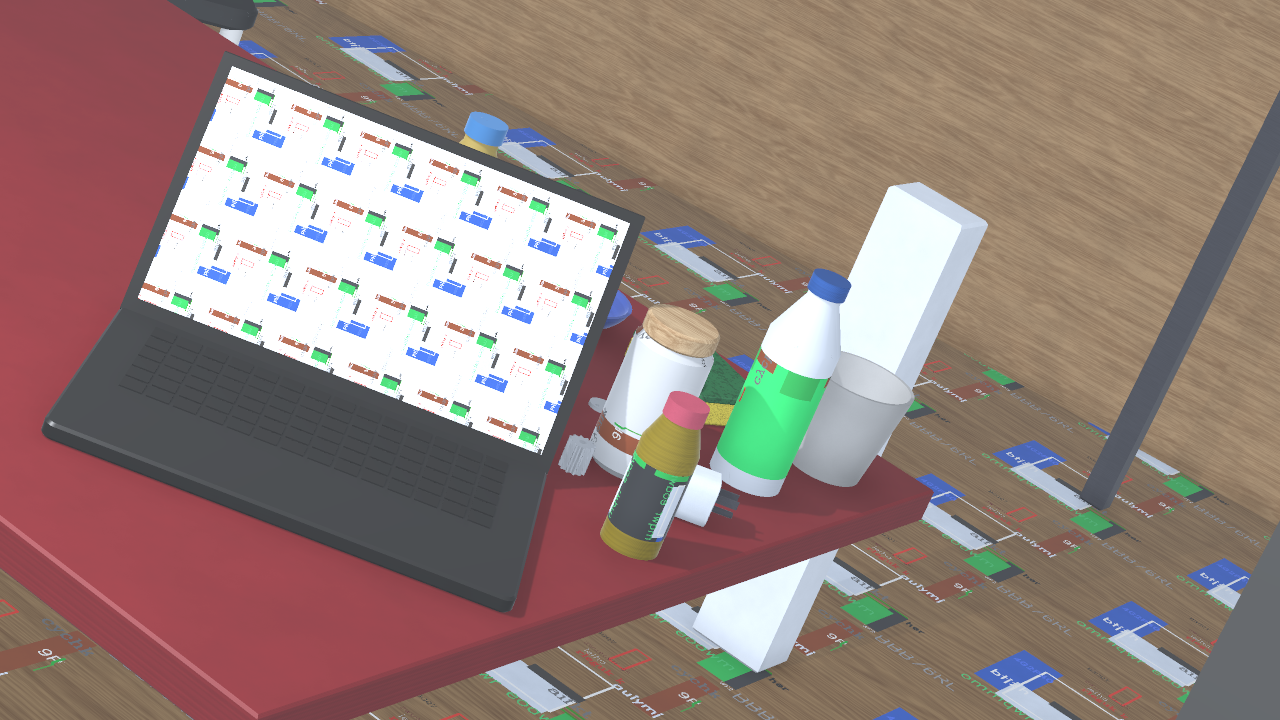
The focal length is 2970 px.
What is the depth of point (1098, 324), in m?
5.028
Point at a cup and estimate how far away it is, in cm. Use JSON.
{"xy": [852, 421], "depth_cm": 227.8}
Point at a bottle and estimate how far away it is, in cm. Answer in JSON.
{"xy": [783, 389], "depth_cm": 219.9}
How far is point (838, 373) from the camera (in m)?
2.345
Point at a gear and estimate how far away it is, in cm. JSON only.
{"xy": [577, 455], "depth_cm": 213.6}
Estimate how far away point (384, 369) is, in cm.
209.1
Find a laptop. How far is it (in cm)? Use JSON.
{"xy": [354, 333], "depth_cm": 209.2}
